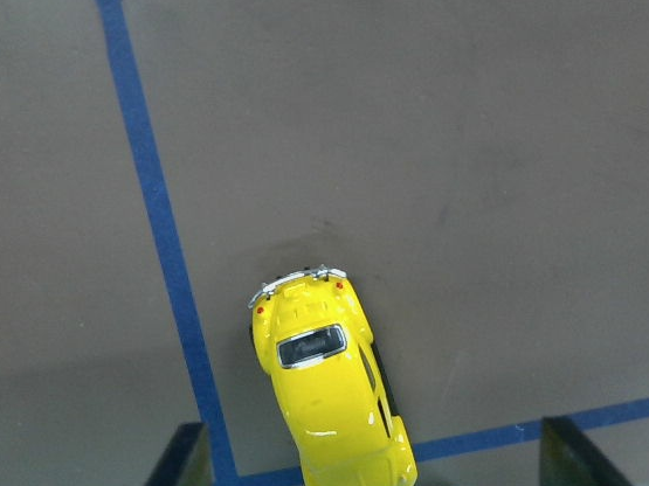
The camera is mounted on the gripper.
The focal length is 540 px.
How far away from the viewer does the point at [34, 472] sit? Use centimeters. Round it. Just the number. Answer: 25
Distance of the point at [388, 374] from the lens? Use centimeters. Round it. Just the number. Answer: 24
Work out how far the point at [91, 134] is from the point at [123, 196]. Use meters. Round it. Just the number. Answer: 0.03
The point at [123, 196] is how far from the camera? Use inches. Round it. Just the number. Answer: 9
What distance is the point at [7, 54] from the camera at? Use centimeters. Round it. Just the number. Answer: 21
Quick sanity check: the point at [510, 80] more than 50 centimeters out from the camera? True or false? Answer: False
